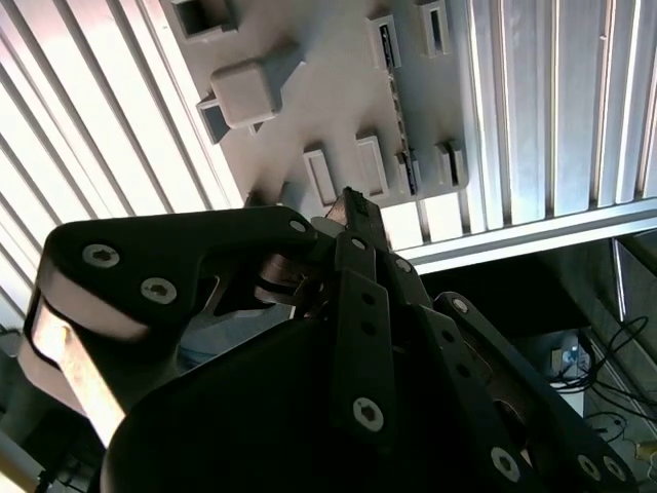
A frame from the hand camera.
Q: For this image, determine the depth of the surface at <26, 193>. I need it in mm.
A: 393
Q: In this photo, does the surface at <522, 101> lie less than 430 millimetres from the point the shot was taken from?
A: Yes
Q: Distance from camera: which is greater, the surface at <242, 455> or the surface at <122, 185>?
A: surface at <122, 185>
Q: Camera distance of the surface at <385, 135>? I need it in mm.
A: 347
Q: Depth reading at the surface at <374, 179>? I need it in mm.
A: 361
Q: Measure the straight-line distance from the surface at <122, 185> to the surface at <522, 101>. I need it in mm.
A: 366
